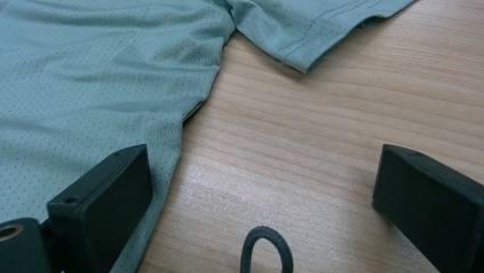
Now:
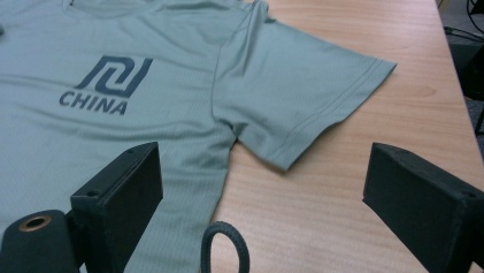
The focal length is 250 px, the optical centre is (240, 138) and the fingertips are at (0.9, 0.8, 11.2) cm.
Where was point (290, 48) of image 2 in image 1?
out of view
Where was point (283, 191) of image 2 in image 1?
[298, 101]
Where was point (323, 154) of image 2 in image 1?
[356, 60]
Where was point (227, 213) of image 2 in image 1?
[215, 125]
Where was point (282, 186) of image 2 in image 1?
[296, 94]
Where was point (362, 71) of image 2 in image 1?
out of view
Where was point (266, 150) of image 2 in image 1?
[277, 42]
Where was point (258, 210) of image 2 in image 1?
[261, 121]
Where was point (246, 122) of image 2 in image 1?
[252, 3]
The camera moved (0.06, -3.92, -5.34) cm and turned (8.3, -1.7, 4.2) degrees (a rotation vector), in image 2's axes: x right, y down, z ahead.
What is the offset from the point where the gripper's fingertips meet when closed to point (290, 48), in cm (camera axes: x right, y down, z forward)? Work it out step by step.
In image 1: out of view, so can't triangulate
Depth ≈ 26.8 cm
Right of the camera = (x − centre x) × depth / focal length = (290 − 240) × 26.8 / 250 = 5.4 cm
Down from the camera = (y − centre y) × depth / focal length = (48 − 138) × 26.8 / 250 = -9.6 cm
Offset = (right, down, depth) − fingertips = (5.4, -9.6, 26.8) − (0.9, 0.8, 11.2) = (4.5, -10.4, 15.6) cm
Between the fingers? no
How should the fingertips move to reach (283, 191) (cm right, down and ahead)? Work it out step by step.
In image 1: (298, 101)
Lens distortion: small
Corrected for the turn = (298, 101) rotated by (-8.3, 1.7, -4.2) degrees = (304, 133)
Disparity in y = 133 − 191 = -58 px
Pixels from centre = 133 − 138 = -5 px
Depth = (focal length × move down − pixels from centre × move ahead) / disparity = (250 × (-3.92) − (-5) × (-5.34)) / (-58) = (-980 − 26.7) / (-58) = -1006.7 / (-58) = 17.4 cm
Right of the camera = (x − centre x) × depth / focal length = (283 − 240) × 17.4 / 250 = 3.0 cm
Down from the camera = (y − centre y) × depth / focal length = (191 − 138) × 17.4 / 250 = 3.7 cm
Offset = (right, down, depth) − fingertips = (3.0, 3.7, 17.4) − (0.9, 0.8, 11.2) = (2.1, 2.9, 6.2) cm
Between the fingers? no
